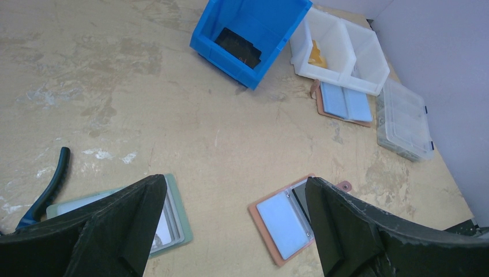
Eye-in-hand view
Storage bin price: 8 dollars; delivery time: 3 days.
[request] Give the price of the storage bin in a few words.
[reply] 8 dollars
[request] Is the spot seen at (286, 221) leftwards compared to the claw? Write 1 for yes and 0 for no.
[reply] 0
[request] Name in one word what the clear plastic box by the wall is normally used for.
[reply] Storage
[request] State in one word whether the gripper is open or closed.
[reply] Open
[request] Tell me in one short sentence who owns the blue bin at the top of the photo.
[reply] The photo doesn't show who owns the blue bin.
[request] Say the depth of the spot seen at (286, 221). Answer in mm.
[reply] 418 mm.
